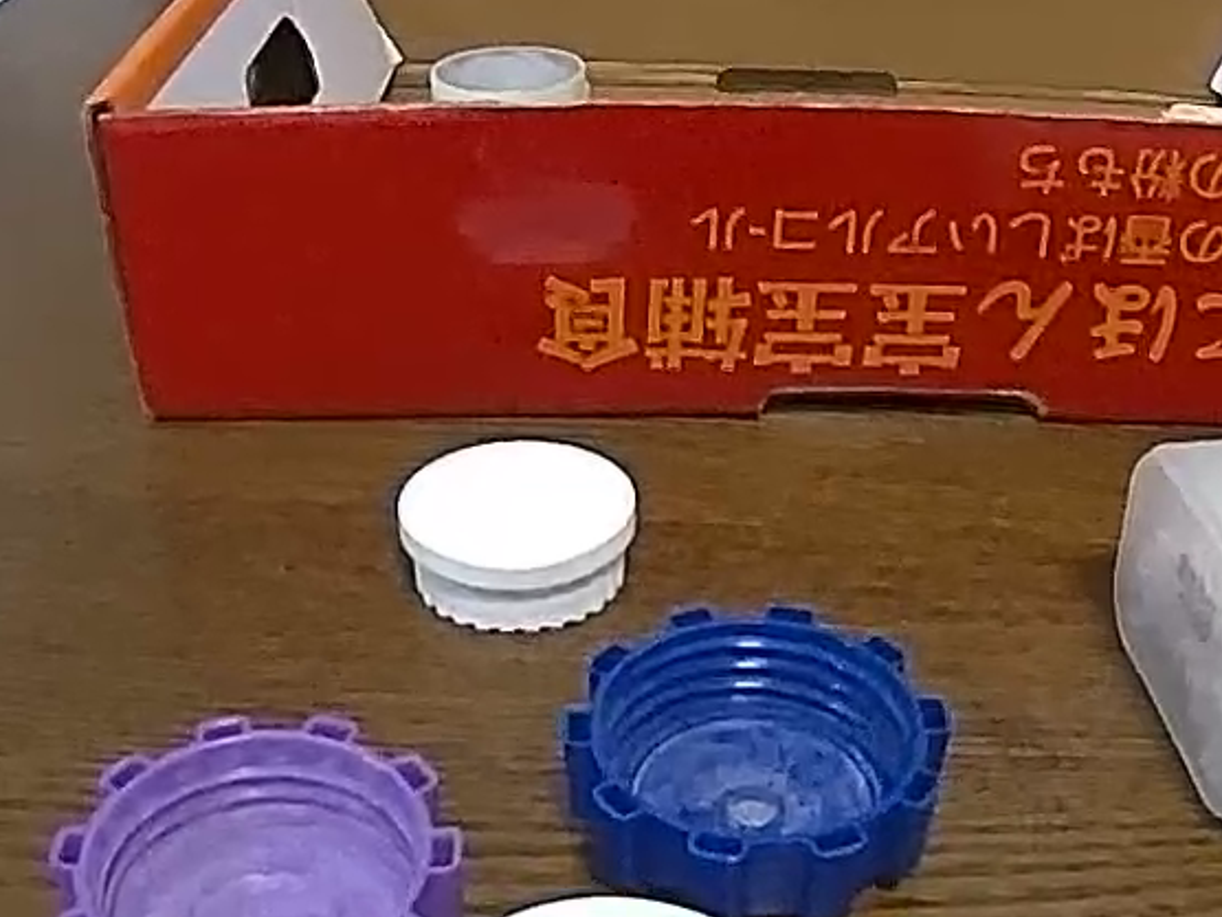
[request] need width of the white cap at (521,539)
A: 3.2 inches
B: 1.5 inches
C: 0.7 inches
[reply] B
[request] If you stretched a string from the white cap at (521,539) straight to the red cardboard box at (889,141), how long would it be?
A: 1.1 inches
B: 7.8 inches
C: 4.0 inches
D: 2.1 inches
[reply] C
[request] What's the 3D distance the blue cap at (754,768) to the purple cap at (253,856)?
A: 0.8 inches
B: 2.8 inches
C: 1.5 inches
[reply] B
